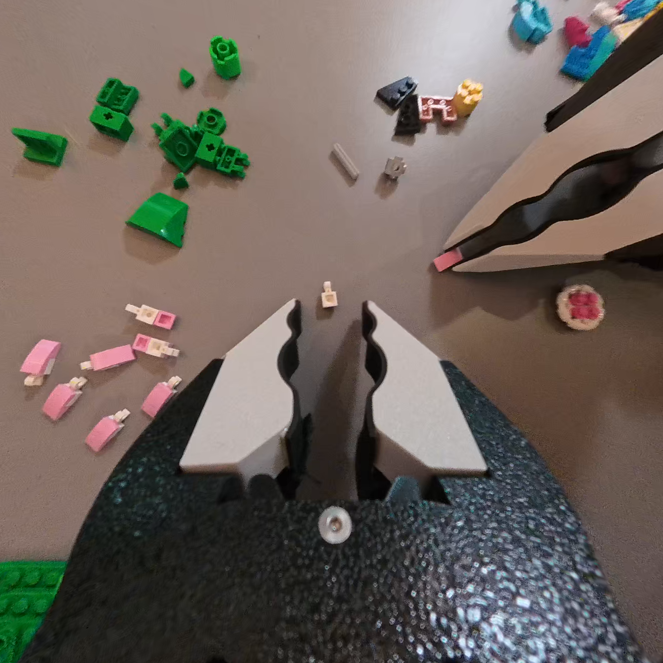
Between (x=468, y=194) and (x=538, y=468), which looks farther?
(x=468, y=194)

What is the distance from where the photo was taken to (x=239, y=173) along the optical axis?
15.9 cm

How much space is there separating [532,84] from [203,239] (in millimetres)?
245

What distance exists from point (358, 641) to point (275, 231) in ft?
0.529

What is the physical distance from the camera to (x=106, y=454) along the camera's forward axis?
0.445 feet

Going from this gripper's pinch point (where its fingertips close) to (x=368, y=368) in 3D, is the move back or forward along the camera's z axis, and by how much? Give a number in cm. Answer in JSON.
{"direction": "back", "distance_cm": 4.1}

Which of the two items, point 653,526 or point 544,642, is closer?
point 544,642

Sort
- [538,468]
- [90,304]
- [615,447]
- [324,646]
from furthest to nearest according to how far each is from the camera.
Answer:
[615,447], [90,304], [538,468], [324,646]

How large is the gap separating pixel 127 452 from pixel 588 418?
0.735ft

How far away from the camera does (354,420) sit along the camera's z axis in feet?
0.494

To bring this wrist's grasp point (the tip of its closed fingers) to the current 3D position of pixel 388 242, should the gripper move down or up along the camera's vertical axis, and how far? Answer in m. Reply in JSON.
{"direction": "up", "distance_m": 0.038}

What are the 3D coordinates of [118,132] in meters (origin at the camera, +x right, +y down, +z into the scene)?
(-0.114, -0.107, 0.149)

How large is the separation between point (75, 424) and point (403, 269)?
18.9cm

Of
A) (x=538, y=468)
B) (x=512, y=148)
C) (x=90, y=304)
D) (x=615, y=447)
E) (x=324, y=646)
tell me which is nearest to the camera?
(x=324, y=646)

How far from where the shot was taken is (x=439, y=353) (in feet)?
0.527

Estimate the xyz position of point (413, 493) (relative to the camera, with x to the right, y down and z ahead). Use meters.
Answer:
(0.017, 0.034, 0.058)

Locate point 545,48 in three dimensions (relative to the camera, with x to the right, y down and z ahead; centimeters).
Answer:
(15.2, -20.1, 19.7)

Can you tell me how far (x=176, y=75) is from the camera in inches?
6.48

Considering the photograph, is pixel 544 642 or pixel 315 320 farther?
pixel 315 320

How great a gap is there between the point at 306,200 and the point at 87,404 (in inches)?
6.19

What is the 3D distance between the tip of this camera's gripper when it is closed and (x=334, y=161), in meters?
0.090

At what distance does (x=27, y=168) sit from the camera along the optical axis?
0.148 m

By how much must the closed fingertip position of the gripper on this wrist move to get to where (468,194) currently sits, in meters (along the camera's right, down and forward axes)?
(0.086, -0.071, 0.024)

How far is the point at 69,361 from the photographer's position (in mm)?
139

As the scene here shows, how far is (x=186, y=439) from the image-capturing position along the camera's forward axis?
0.068 m

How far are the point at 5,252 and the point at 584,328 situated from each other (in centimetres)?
31.8

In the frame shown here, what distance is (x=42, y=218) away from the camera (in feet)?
0.479
